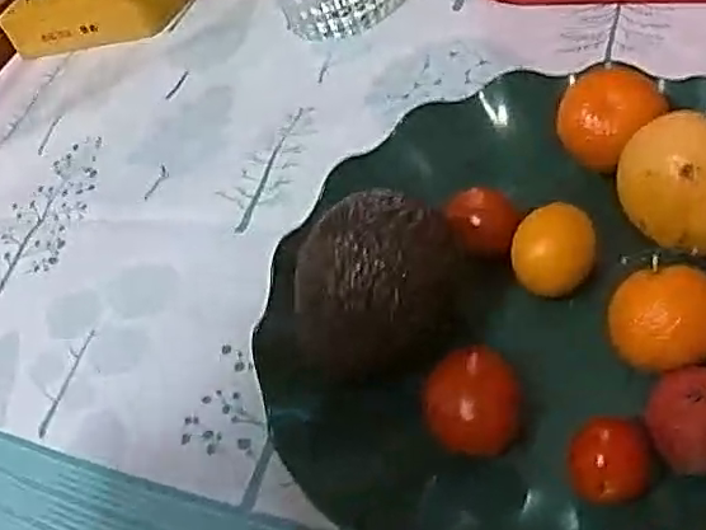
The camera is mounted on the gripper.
Question: Could you estimate how far the dark green wavy plate is from the camera in meters?
Answer: roughly 0.253 m

Question: gripper aperture needed for the avocado in meters?
Answer: roughly 0.059 m

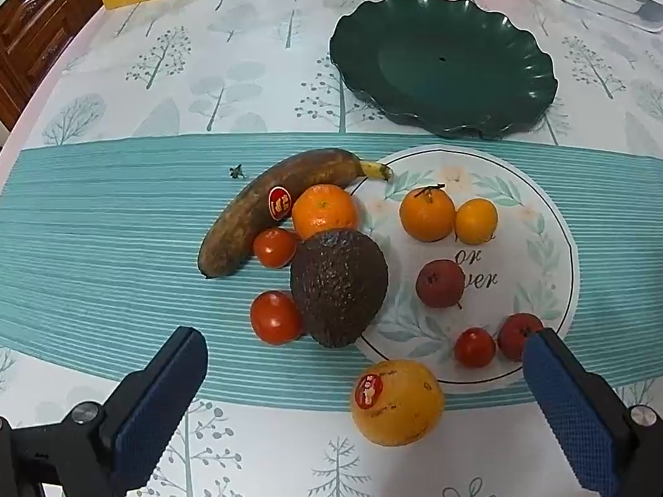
Question: Could you estimate how far the dark green scalloped plate is from the camera in meters?
Answer: roughly 0.382 m

Question: gripper aperture needed for the dark avocado in meters?
Answer: roughly 0.060 m

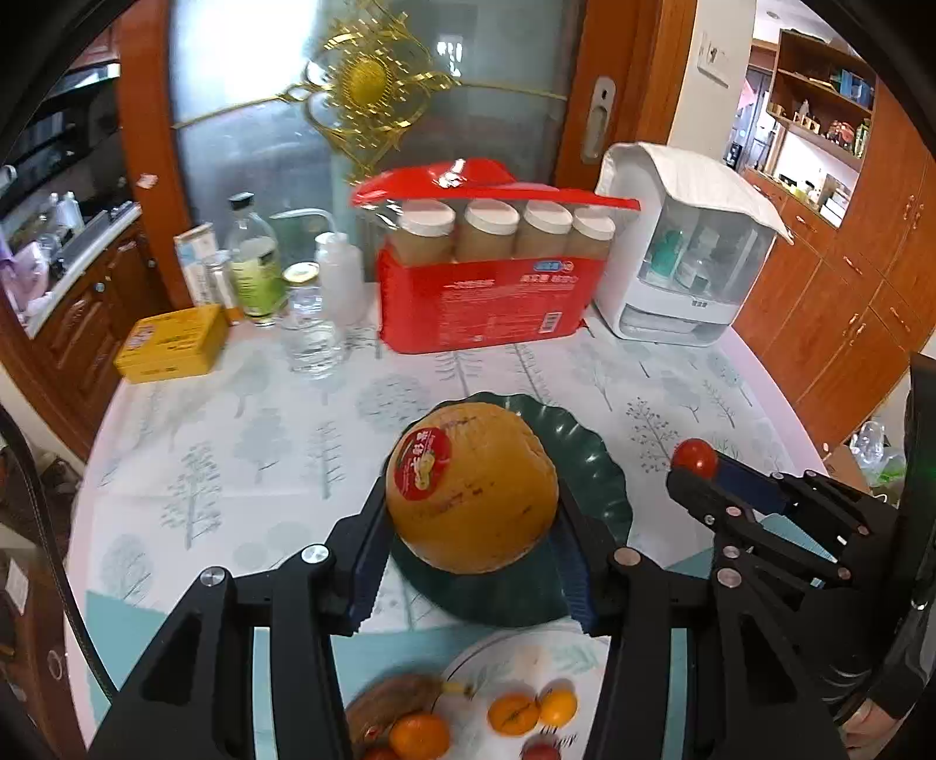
Question: Could you estimate how far the large orange near (472, 486) is from the camera in meters?
Answer: roughly 0.089 m

Question: gripper aperture needed for the large orange near (472, 486) in meters?
Answer: roughly 0.049 m

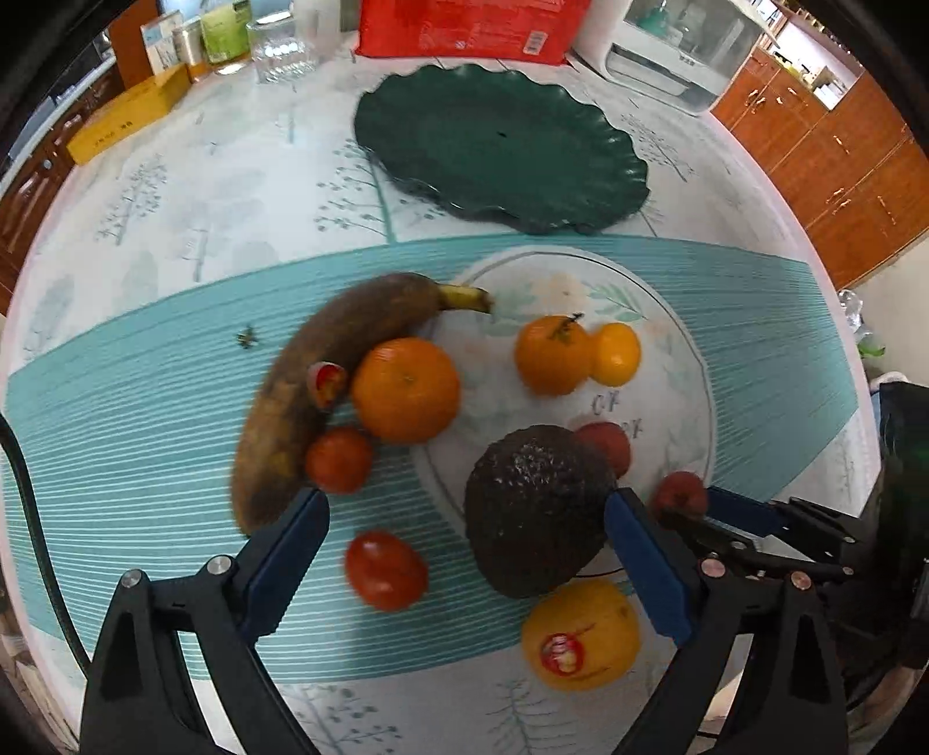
Question: Could you estimate how far the scalloped green dish is from the camera in meters?
Answer: roughly 0.232 m

